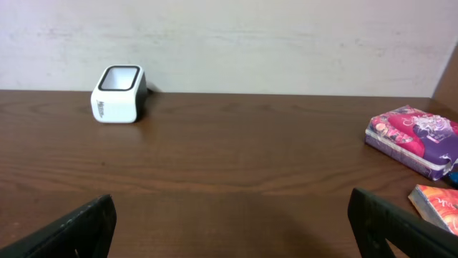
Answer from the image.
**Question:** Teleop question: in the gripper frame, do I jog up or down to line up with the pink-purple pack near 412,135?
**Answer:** Down

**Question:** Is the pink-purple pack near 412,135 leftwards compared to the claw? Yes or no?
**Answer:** No

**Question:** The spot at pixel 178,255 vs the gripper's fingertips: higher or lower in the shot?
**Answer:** Lower

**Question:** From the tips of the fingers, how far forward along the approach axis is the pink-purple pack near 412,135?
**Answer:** 0.251 m

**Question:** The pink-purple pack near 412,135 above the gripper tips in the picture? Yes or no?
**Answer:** Yes

